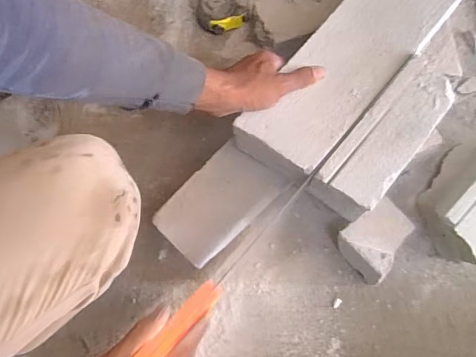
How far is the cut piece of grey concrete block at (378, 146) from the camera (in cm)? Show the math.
Edges: (439, 73), (332, 210)
Real span ≈ 23.2 cm
Span in the image = √((439 − 332)² + (210 − 73)²) = 174 px
Focal length ≈ 390 px
Distance from the camera = focal length × real span / span in the image = 390 × 23.2 / 174 = 52.0 cm
